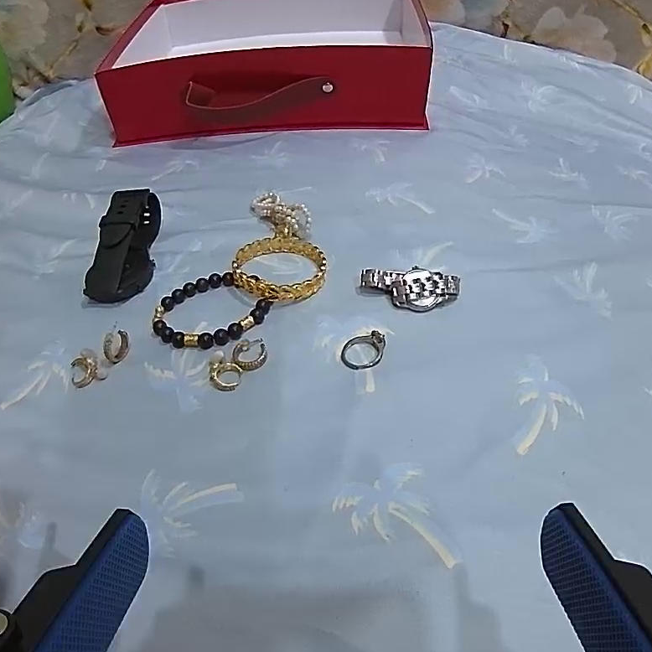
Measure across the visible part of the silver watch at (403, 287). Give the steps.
Actual size ≈ 5.7 cm
Opposite edges: (359, 280), (457, 296)
Size in pixels = √((457 - 359)² + (296 - 280)²) = 99 px
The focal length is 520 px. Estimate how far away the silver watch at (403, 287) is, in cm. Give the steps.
Distance from the camera = focal length · actual size / size in pixels = 520 · 5.7 / 99 = 29.9 cm
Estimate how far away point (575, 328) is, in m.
0.28
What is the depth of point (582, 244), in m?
0.34
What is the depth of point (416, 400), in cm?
24.5
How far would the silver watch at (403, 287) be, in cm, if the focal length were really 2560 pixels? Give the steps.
Distance from the camera = focal length · actual size / size in pixels = 2560 · 5.7 / 99 = 147.4 cm
